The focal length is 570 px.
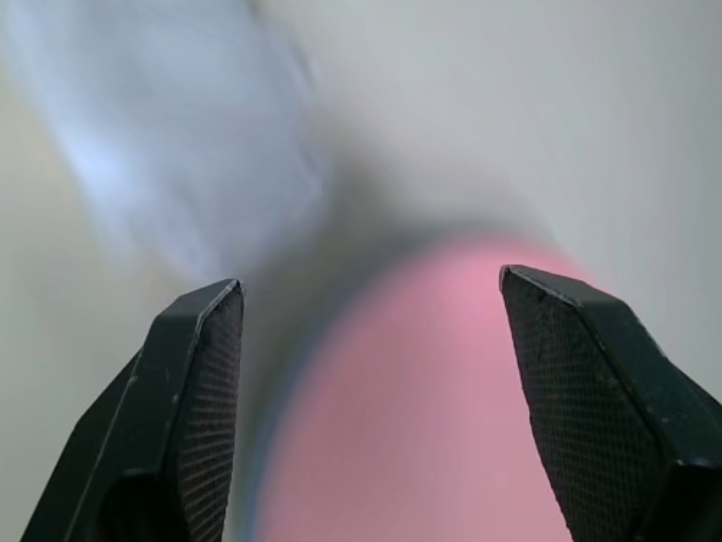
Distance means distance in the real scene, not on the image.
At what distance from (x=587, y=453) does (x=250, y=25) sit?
0.167m

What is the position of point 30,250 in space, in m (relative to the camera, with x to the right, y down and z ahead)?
(-0.083, -0.005, 0.136)

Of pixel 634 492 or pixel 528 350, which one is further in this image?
pixel 528 350

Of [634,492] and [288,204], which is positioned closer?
[634,492]

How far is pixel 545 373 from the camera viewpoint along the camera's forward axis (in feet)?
0.285

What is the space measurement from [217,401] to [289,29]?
0.158m

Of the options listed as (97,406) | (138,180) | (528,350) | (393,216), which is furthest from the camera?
(393,216)

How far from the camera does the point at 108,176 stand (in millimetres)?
147

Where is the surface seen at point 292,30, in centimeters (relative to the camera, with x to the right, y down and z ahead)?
(-2.4, -8.4, 19.6)

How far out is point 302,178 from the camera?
0.185m

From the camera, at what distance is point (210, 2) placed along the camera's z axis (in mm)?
177

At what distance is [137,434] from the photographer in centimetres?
6.0

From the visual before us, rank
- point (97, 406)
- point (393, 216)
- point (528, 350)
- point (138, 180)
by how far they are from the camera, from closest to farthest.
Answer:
1. point (97, 406)
2. point (528, 350)
3. point (138, 180)
4. point (393, 216)

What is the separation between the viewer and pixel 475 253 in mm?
219

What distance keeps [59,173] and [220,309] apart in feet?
0.289

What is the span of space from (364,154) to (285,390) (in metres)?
0.091

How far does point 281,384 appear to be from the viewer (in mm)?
159

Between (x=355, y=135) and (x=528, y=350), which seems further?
(x=355, y=135)

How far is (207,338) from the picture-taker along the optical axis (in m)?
0.074

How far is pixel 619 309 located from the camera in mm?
78

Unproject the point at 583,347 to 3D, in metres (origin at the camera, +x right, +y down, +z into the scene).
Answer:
(0.028, 0.010, 0.074)

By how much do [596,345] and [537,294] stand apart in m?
0.019

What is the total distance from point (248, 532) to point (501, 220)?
0.159 metres
